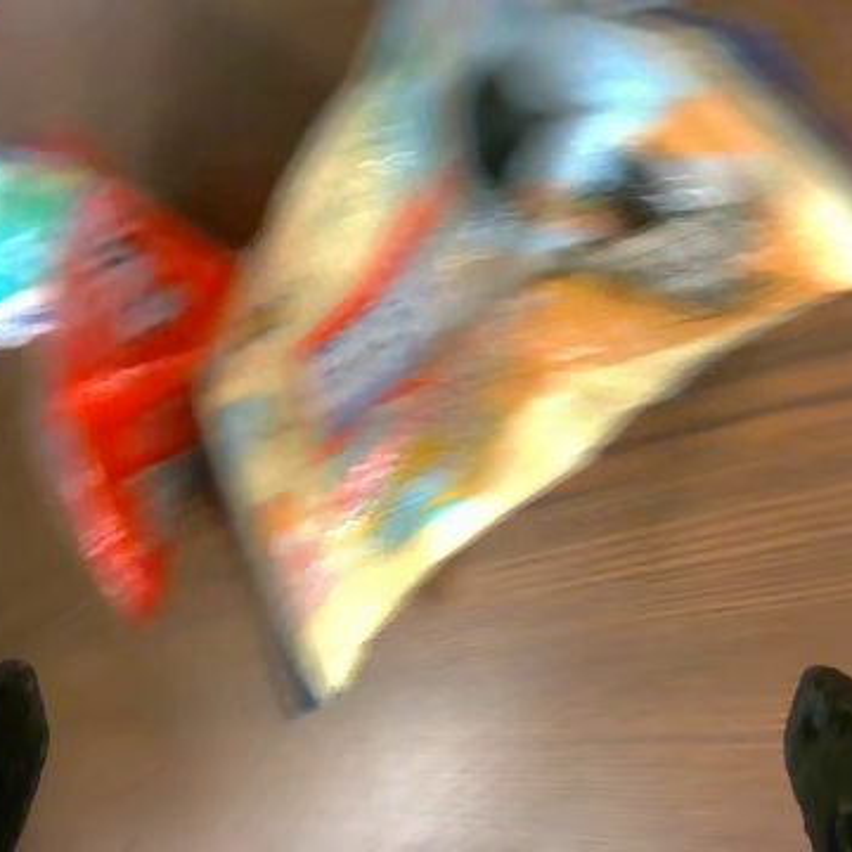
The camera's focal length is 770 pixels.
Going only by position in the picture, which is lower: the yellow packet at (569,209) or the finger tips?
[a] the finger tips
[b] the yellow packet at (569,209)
[a]

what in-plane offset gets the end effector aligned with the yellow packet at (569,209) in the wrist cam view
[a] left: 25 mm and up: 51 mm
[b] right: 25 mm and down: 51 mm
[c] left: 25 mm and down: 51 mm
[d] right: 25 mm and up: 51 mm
[d]

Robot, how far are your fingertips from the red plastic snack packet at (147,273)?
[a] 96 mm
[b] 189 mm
[b]

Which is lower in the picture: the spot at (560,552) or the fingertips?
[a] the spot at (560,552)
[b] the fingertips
[b]

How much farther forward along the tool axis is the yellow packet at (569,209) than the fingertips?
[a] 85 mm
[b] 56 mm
[b]

